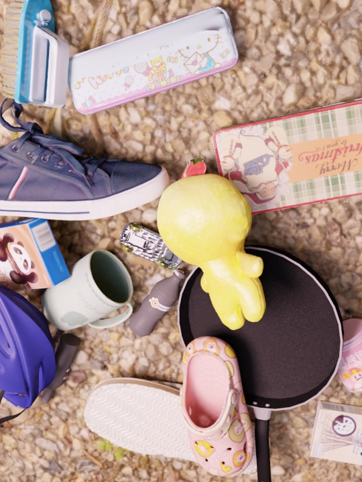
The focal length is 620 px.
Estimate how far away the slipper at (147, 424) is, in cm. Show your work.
Edge pixels: (84, 408), (188, 426)
True size across the line of sight ≈ 15.1 cm
Size in the image = √((188 − 84)² + (426 − 408)²) = 106 px
Distance = focal length × true size ÷ size in the image = 620 × 15.1 ÷ 106 = 88.3 cm
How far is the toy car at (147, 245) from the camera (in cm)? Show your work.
Edge pixels: (120, 235), (182, 262)
True size across the line of sight ≈ 9.0 cm
Size in the image = √((182 − 120)² + (262 − 235)²) = 68 px
Distance = focal length × true size ÷ size in the image = 620 × 9.0 ÷ 68 = 82.1 cm
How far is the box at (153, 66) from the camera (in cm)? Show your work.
Edge pixels: (70, 89), (233, 34)
True size across the line of sight ≈ 20.9 cm
Size in the image = √((233 − 70)² + (89 − 34)²) = 172 px
Distance = focal length × true size ÷ size in the image = 620 × 20.9 ÷ 172 = 75.3 cm
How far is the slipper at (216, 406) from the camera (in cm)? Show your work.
Edge pixels: (197, 337), (231, 476)
True size across the line of sight ≈ 18.7 cm
Size in the image = √((231 − 197)² + (476 − 337)²) = 143 px
Distance = focal length × true size ÷ size in the image = 620 × 18.7 ÷ 143 = 81.1 cm
